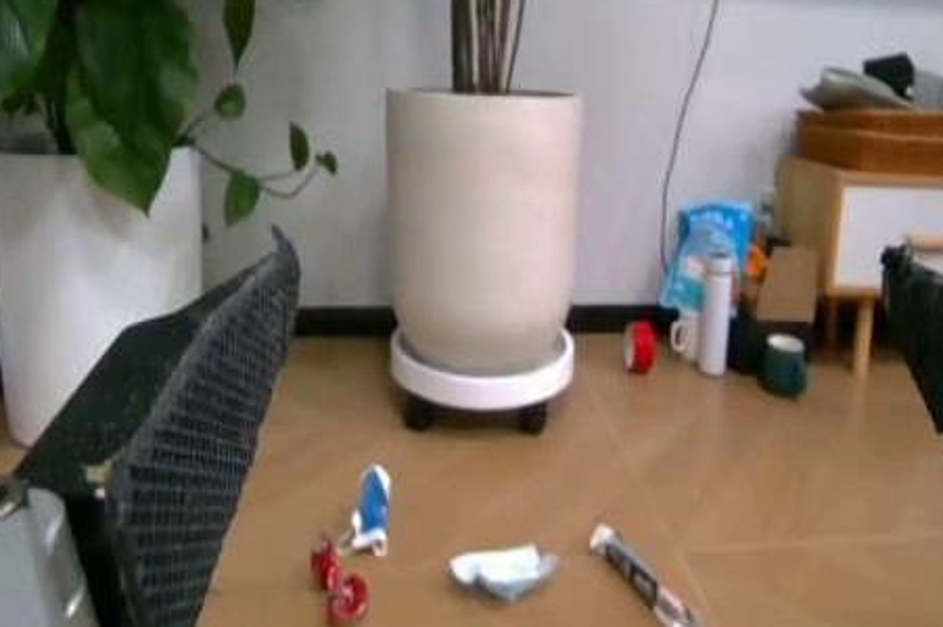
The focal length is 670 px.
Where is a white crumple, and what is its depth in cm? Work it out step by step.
Pixel: (498, 571)
Edges: (453, 580), (553, 568)
Size in the image = √((553 - 453)² + (580 - 568)²) = 101 px
Real size ≈ 14.1 cm
Distance from the camera = focal length · real size / size in the image = 670 · 14.1 / 101 = 93.5 cm
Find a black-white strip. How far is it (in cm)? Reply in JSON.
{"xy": [645, 584], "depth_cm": 94.2}
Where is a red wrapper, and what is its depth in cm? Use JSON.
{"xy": [346, 598], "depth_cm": 89.1}
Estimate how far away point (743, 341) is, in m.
1.626
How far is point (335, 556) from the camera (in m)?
0.945
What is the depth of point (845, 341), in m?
1.872
